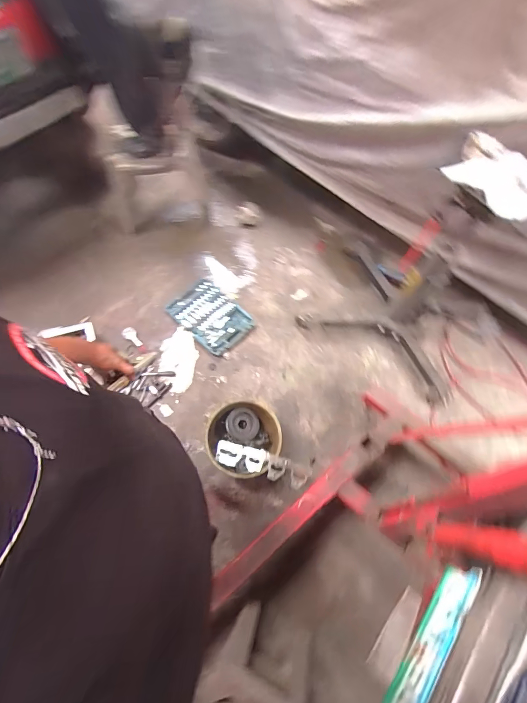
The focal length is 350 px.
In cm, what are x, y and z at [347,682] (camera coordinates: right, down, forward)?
(29.1, 114.6, 122.2)

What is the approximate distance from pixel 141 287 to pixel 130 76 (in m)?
0.896

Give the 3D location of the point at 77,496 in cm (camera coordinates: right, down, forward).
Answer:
(-12.4, 9.6, 23.4)

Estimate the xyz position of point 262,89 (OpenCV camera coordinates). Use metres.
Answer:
(-0.003, -1.276, 1.716)

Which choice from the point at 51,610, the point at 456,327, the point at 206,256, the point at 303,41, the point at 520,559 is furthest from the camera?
the point at 206,256

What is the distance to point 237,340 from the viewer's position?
1.729 metres

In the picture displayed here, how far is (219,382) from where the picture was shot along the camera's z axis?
1.660 m

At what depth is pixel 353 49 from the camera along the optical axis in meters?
1.438

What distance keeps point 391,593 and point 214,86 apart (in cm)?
246.0

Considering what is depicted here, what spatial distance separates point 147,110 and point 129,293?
2.763ft

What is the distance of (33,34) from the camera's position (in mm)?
1207

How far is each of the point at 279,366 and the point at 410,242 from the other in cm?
92.8

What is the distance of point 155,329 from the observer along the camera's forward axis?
1778mm

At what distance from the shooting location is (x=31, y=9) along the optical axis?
3.825 ft

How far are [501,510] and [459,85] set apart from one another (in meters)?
1.498

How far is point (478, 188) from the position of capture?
1056 mm

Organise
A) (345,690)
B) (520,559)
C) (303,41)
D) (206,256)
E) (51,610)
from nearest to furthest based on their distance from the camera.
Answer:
(51,610)
(520,559)
(345,690)
(303,41)
(206,256)

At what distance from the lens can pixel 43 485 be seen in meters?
0.219

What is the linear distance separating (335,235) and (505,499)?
1.622 metres

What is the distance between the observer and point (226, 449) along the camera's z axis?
144.1cm

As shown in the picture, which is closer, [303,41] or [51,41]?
[51,41]

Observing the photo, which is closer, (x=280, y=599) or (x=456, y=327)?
(x=280, y=599)

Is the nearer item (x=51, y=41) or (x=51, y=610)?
(x=51, y=610)
